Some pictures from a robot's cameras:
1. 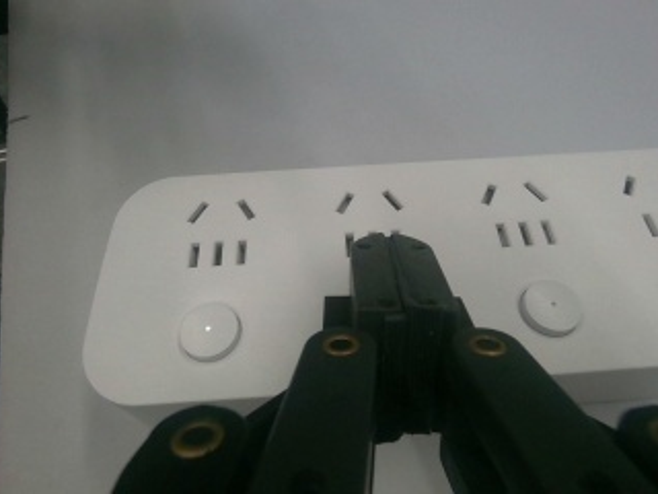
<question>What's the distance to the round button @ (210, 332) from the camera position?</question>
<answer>108 mm</answer>
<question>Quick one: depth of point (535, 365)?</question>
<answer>64 mm</answer>
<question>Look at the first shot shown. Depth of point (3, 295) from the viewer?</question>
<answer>153 mm</answer>
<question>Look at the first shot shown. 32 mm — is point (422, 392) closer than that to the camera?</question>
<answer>no</answer>
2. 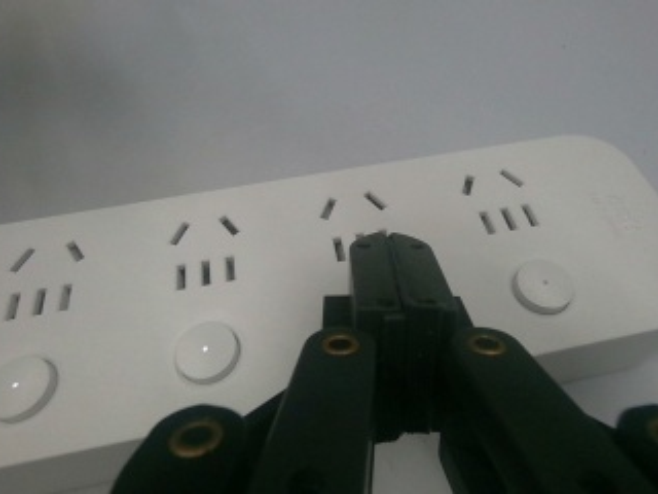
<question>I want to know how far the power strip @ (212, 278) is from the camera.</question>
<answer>118 mm</answer>
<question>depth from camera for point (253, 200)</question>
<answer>133 mm</answer>
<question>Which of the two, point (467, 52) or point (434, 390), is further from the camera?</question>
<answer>point (467, 52)</answer>
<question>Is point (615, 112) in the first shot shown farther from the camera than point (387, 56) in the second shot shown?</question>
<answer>no</answer>
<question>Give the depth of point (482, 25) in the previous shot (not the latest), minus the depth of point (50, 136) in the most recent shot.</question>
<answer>31 mm</answer>
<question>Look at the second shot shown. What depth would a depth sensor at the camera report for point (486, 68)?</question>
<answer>214 mm</answer>
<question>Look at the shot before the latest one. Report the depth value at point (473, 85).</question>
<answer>203 mm</answer>
